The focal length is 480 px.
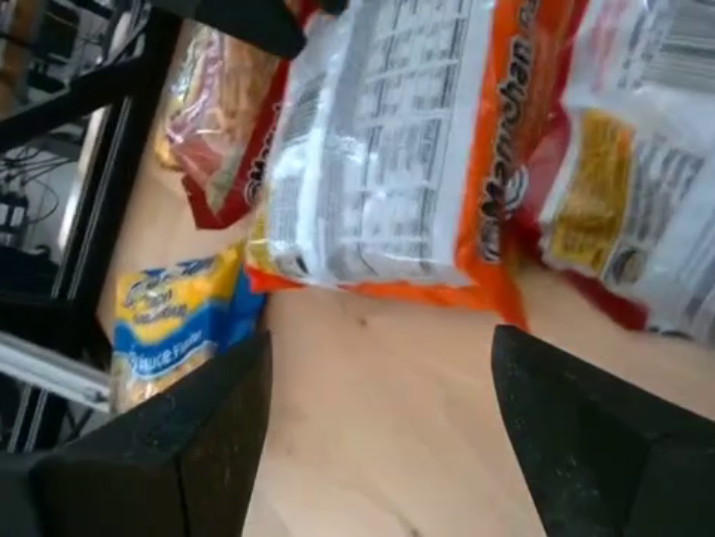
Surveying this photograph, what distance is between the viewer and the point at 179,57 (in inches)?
14.86

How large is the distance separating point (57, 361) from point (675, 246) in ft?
1.278

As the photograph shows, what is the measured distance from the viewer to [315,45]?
0.618ft

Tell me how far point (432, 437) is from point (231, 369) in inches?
4.06

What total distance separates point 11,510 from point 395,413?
0.497 feet

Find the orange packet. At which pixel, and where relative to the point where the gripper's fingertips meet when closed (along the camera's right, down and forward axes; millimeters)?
(383, 149), offset (2, -55, 41)

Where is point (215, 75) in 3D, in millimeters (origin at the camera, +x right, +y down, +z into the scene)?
(-69, -93, 229)

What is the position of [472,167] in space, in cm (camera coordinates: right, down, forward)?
(3.0, -2.6, 12.7)

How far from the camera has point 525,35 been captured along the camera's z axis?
131 millimetres

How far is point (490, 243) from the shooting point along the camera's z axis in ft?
0.424

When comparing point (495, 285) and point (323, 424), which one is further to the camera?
point (323, 424)

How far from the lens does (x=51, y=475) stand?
34mm

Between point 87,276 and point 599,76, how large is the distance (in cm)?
41.9

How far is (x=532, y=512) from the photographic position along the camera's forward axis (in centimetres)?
13.7

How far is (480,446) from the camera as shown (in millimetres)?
151

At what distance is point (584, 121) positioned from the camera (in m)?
0.105

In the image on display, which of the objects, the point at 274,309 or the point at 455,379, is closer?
the point at 455,379
